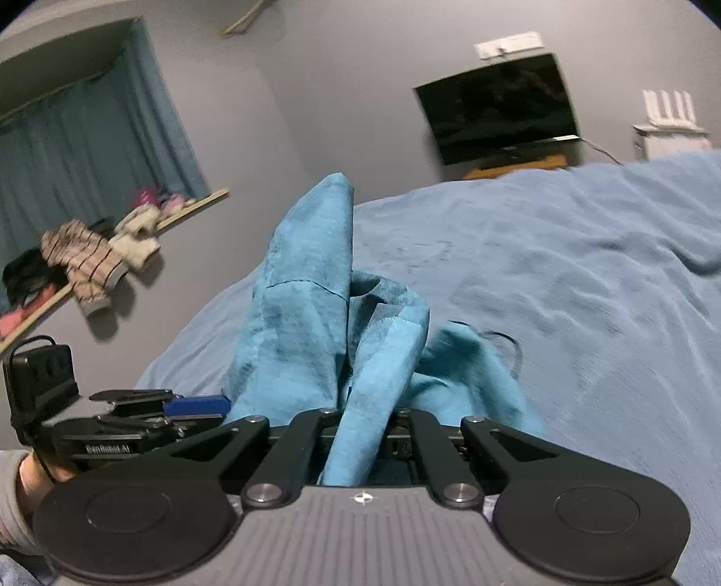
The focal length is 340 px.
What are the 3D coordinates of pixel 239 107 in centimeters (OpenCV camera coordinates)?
(-91.8, -152.6, 203.0)

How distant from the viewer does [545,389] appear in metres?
0.332

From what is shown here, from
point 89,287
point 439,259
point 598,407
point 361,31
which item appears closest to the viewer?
point 598,407

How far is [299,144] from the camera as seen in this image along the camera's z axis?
8.022 feet

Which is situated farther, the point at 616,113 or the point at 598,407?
the point at 616,113

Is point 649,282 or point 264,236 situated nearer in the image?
point 649,282

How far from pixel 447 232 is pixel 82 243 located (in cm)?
174.1

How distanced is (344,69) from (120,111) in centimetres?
161.9

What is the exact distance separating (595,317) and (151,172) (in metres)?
2.437

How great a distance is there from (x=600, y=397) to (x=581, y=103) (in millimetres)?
1967

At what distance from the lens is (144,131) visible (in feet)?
5.473

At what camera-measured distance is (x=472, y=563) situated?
43 millimetres

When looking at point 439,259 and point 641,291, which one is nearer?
point 641,291

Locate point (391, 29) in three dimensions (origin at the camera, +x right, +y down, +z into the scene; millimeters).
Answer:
(184, -1835, 1600)

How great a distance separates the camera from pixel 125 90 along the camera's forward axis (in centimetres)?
153.4

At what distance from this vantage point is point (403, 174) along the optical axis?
2.218m

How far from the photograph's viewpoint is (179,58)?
1.584 meters

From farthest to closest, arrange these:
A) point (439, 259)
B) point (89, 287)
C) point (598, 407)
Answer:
1. point (89, 287)
2. point (439, 259)
3. point (598, 407)

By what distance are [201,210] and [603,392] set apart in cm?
214.7

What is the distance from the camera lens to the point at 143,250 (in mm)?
1456

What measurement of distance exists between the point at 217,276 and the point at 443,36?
2.078 metres

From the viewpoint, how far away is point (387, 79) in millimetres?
1842

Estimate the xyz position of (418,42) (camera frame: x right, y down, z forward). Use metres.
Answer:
(0.350, -1.708, 1.595)
